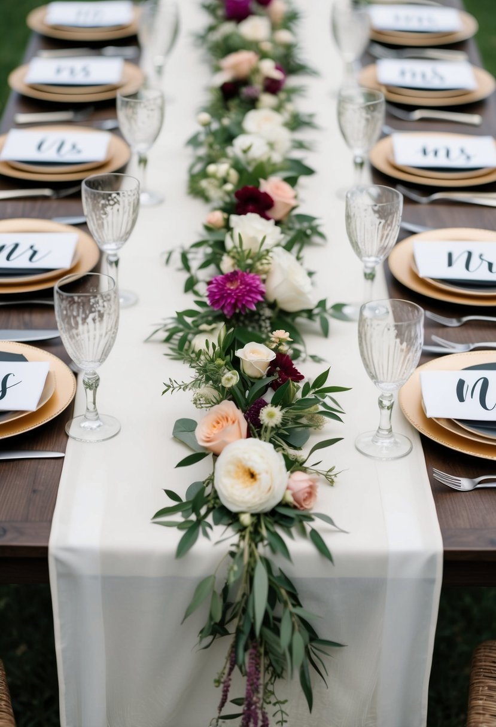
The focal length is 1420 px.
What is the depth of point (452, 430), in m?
1.706
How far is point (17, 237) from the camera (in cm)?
211.0
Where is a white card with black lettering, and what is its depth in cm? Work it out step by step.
Location: (426, 74)
Opposite edges: (377, 71), (475, 78)
Size in the image = √((475 − 377)² + (78 − 71)²) = 98 px
Real size ≈ 19.1 cm
Depth = focal length × real size / size in the image = 1420 × 19.1 / 98 = 276.8 cm
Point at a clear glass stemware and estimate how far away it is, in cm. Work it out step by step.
Location: (88, 344)
Opposite edges: (84, 275), (93, 441)
Size in the image = √((93 − 84)² + (441 − 275)²) = 166 px
Real size ≈ 19.6 cm
Depth = focal length × real size / size in the image = 1420 × 19.6 / 166 = 167.7 cm
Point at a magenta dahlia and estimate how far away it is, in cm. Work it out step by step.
Location: (235, 292)
Opposite edges: (207, 296), (264, 288)
Size in the image = √((264 − 207)² + (296 − 288)²) = 58 px
Real size ≈ 7.6 cm
Depth = focal length × real size / size in the image = 1420 × 7.6 / 58 = 186.1 cm
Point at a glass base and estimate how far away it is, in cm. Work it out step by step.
Location: (383, 446)
Opposite edges: (355, 443), (411, 448)
Size in the image = √((411 − 355)² + (448 − 443)²) = 56 px
Real size ≈ 6.9 cm
Depth = focal length × real size / size in the image = 1420 × 6.9 / 56 = 175.0 cm
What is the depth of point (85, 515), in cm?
162.6
